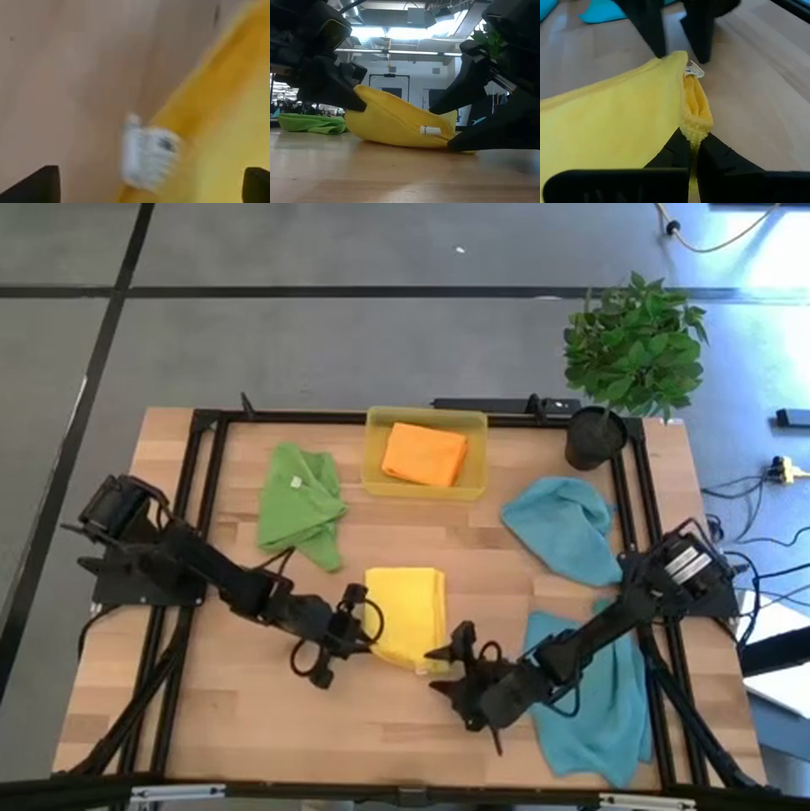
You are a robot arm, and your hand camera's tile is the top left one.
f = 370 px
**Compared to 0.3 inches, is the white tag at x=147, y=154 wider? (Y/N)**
Y

